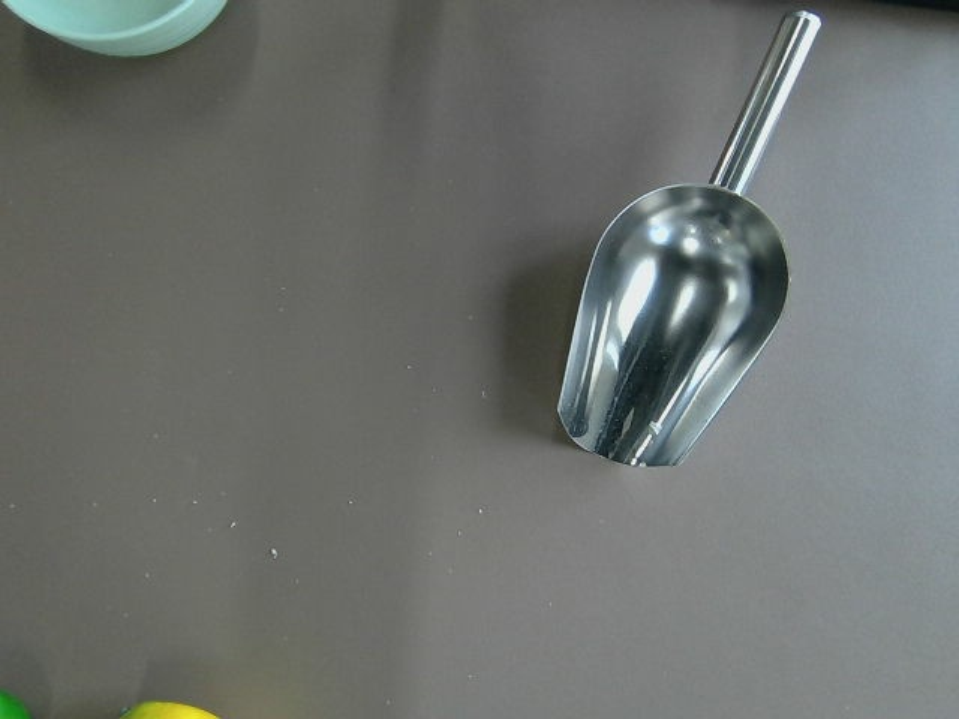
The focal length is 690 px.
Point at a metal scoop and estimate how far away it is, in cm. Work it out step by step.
Location: (687, 280)
Edges: (627, 208), (786, 261)
Size in pixels = √((786 − 627)² + (261 − 208)²) = 168 px
True size ≈ 8.1 cm
Depth = focal length × true size / size in pixels = 690 × 8.1 / 168 = 33.3 cm
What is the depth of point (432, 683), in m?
0.367
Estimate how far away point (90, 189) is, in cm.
39.1
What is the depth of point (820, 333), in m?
0.377
